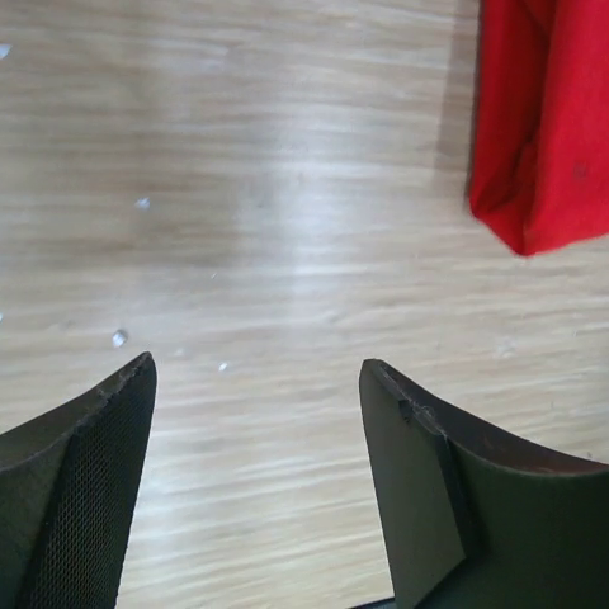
Which direction, left or right, aligns the end effector with the red cloth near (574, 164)? Tell me briefly.
Answer:
The red cloth? right.
Along the approach axis only, how far from the fingertips to the red cloth? No need to be exact. Tell me briefly.
Answer:
The red cloth: 4 inches.
